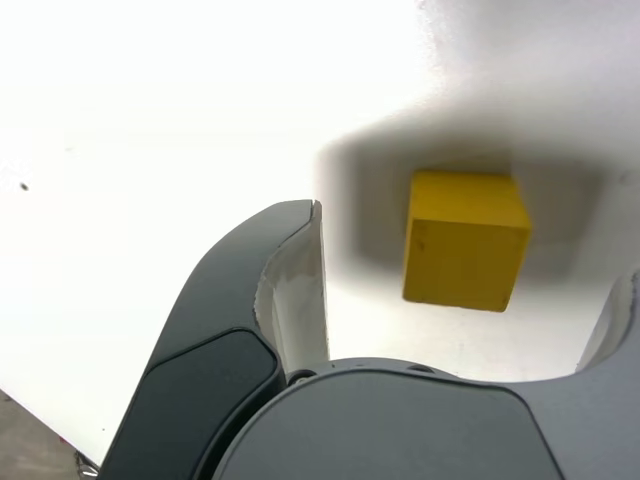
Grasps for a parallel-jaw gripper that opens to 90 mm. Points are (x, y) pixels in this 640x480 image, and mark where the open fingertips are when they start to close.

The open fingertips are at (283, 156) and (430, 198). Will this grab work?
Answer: No

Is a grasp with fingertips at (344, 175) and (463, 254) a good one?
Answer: No

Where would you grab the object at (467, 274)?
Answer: [[381, 217], [533, 231]]

